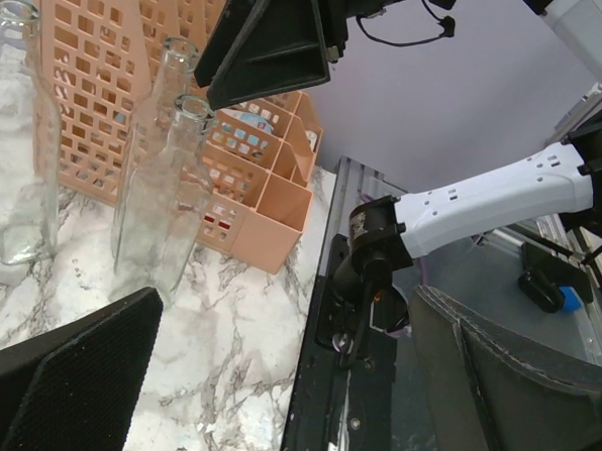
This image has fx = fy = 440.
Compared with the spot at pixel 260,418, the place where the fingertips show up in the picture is higher.
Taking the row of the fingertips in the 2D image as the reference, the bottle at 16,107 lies above it.
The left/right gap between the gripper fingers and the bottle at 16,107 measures 20.6 cm left.
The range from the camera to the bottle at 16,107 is 32.3 cm.
